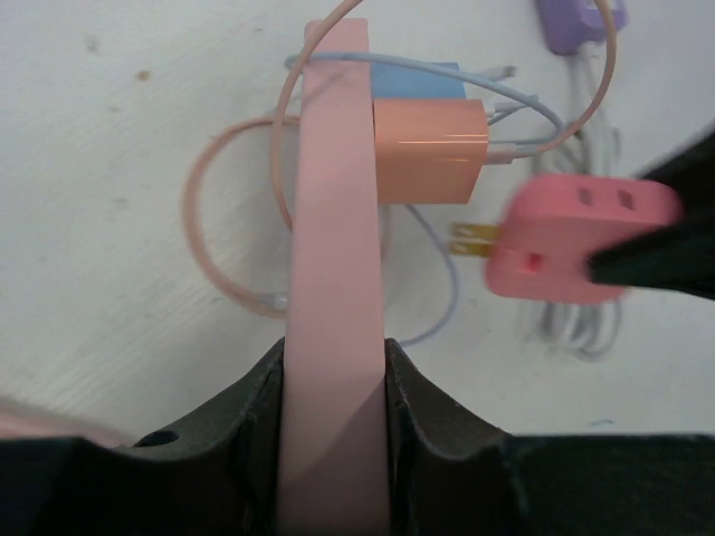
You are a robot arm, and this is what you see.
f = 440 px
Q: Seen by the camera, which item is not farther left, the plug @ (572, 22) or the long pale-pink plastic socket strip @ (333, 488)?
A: the plug
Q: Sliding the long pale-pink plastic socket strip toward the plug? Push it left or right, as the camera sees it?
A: right
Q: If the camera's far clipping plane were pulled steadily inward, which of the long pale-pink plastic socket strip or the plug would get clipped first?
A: the plug
